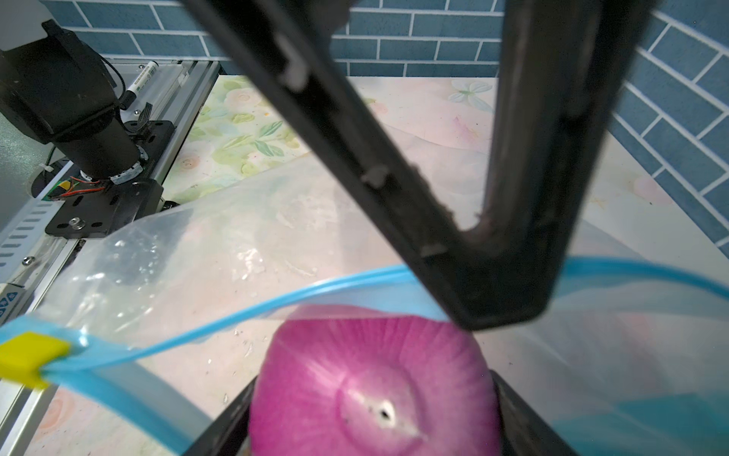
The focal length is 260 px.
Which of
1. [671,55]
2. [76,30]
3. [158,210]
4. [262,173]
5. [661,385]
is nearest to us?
[661,385]

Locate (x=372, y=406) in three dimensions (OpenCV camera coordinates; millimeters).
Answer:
(0, 38, 62)

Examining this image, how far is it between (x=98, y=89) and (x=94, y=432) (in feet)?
0.977

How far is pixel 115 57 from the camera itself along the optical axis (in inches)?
19.89

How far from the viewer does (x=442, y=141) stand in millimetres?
419

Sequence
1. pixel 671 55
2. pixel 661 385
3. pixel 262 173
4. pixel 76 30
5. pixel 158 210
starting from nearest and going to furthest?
pixel 661 385, pixel 158 210, pixel 262 173, pixel 671 55, pixel 76 30

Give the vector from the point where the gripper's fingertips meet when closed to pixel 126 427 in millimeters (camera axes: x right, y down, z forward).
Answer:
(-191, 87, 106)

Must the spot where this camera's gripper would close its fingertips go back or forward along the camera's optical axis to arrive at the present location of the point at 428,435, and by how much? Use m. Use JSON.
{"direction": "back", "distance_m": 0.033}

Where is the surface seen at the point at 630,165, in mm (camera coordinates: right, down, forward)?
(410, -109, 406)

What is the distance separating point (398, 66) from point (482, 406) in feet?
2.062

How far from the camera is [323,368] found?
0.216 feet

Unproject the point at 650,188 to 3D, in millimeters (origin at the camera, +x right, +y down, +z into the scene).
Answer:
(411, -70, 378)

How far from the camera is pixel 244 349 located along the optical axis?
23.5 cm

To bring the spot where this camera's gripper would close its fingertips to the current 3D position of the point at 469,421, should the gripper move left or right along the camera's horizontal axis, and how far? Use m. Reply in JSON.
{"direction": "right", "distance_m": 0.026}

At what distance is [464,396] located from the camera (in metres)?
0.068

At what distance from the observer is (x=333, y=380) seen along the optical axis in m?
0.065

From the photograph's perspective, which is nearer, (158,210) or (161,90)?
(158,210)

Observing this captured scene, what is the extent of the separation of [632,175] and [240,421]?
55.8cm

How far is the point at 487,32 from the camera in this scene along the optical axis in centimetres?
52.3

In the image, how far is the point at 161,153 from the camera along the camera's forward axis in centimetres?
36.7

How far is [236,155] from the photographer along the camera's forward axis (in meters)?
0.377

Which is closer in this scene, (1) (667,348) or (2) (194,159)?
(1) (667,348)

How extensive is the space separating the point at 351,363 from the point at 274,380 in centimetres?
2.1

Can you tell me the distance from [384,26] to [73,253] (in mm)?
578

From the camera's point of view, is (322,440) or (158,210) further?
(158,210)

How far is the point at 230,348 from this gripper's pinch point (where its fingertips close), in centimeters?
19.4

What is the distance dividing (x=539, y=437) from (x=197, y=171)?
429 millimetres
